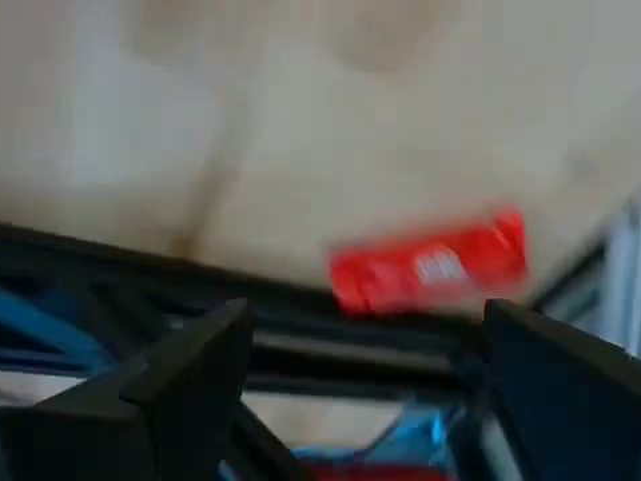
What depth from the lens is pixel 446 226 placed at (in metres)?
0.208

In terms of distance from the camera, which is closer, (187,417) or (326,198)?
(187,417)

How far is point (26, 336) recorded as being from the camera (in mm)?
183

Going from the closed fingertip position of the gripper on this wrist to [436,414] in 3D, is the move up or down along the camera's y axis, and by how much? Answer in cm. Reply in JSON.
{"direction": "down", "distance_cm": 9.9}

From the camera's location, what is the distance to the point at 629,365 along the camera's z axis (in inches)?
2.67

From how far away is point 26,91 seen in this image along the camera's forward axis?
0.468ft

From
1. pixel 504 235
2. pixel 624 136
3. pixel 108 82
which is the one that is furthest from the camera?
pixel 504 235

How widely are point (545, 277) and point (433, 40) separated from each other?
0.532ft

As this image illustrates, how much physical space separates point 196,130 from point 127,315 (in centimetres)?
7.9

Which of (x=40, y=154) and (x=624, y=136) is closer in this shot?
(x=40, y=154)

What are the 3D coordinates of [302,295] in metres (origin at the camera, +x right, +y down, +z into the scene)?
(-0.009, 0.028, 0.222)

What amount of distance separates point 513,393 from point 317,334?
0.146m

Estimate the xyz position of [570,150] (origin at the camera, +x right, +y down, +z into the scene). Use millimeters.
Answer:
(110, -40, 186)

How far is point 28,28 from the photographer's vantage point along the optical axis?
13.0cm

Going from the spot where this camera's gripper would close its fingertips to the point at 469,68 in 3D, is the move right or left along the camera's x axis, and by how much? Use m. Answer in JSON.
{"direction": "right", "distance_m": 0.040}

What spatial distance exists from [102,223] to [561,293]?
234 millimetres

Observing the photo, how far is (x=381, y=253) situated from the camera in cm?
21.4

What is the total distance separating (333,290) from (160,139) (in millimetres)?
112

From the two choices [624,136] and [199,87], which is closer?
[199,87]

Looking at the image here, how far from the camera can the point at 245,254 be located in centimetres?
20.4

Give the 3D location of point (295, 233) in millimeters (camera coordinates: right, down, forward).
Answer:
(-11, -3, 199)

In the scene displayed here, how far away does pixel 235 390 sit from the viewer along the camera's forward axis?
0.302 ft

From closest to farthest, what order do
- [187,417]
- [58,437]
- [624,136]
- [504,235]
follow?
[58,437] < [187,417] < [624,136] < [504,235]

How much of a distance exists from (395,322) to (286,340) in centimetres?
6.2

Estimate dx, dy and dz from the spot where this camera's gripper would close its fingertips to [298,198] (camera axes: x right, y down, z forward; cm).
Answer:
(-2.3, -3.8, 7.7)

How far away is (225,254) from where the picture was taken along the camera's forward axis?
0.202 m

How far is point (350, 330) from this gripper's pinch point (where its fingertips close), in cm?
12.7
